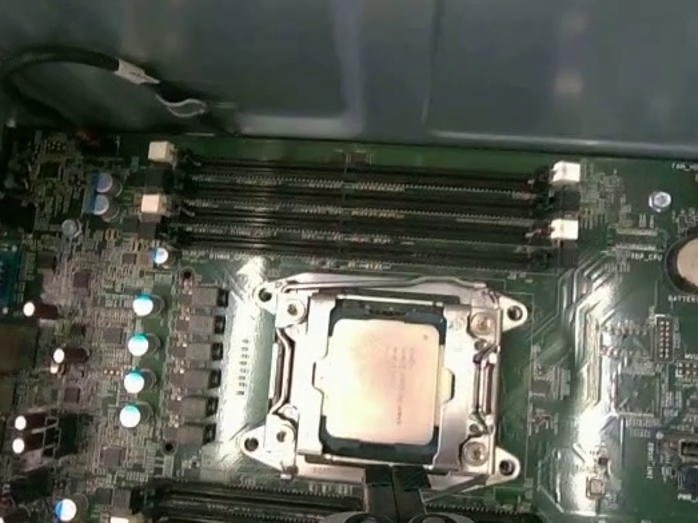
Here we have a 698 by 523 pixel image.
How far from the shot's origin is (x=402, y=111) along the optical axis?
18.8cm

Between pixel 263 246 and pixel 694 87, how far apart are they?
15.3 centimetres

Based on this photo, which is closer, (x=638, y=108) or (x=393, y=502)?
(x=393, y=502)

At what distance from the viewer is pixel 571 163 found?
18.6 cm

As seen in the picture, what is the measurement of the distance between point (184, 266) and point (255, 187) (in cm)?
4.2

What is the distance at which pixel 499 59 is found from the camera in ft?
0.493

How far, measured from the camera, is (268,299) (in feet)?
0.678

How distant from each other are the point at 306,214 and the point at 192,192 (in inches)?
1.80

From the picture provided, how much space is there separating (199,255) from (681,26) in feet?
0.563

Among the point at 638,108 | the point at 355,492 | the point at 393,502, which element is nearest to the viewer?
the point at 393,502

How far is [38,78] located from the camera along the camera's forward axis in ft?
0.586

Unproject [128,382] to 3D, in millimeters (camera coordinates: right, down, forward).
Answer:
(-83, 45, 197)

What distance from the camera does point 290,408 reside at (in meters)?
0.195

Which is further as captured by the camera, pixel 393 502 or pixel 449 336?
pixel 449 336

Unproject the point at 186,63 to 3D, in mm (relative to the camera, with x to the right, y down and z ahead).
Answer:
(-52, -63, 173)

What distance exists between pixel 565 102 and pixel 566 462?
12.7 cm

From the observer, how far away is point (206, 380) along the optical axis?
197mm

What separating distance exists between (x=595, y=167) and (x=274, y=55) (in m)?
0.128

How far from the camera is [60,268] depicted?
21.6cm

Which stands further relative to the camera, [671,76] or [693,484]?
[693,484]

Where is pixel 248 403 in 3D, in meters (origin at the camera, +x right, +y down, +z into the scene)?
(-0.038, 0.054, 0.200)

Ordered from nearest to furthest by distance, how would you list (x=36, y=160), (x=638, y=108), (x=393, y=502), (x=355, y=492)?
(x=393, y=502) → (x=638, y=108) → (x=355, y=492) → (x=36, y=160)

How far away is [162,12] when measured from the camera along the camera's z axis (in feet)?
0.479
